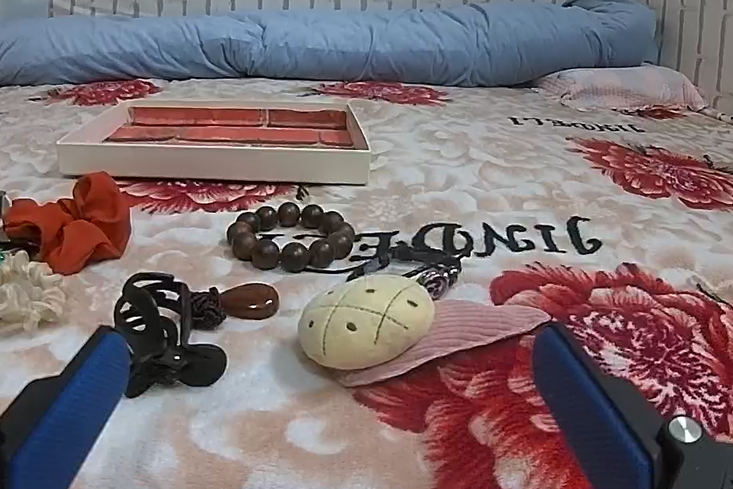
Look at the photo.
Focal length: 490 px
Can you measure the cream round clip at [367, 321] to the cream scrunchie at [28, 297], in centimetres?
Around 19 centimetres, point to point.
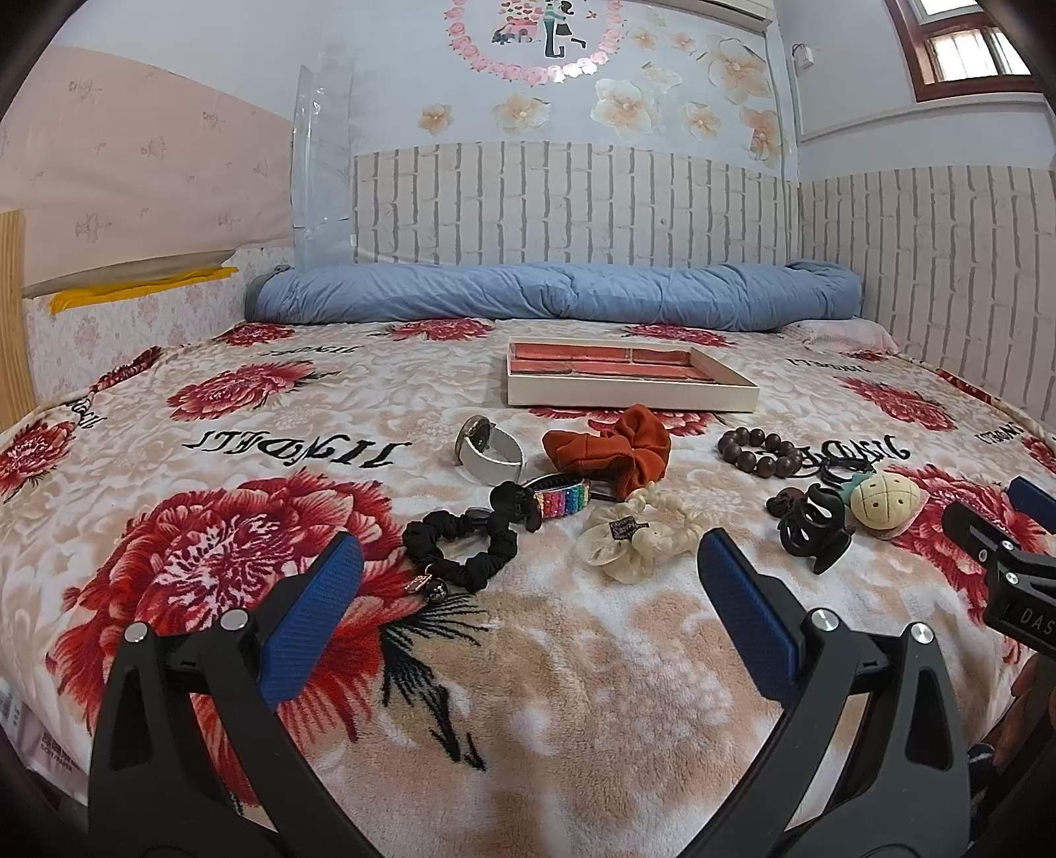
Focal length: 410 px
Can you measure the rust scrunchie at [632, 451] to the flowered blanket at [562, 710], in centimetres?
Around 19 centimetres, point to point.
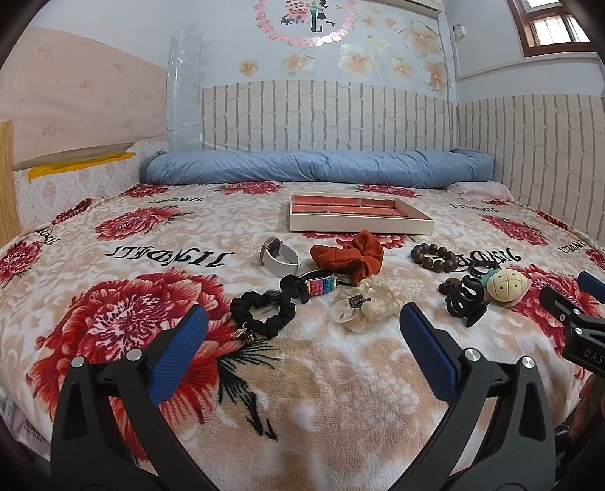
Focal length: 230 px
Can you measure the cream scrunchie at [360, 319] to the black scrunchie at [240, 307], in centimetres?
Around 12 centimetres, point to point.
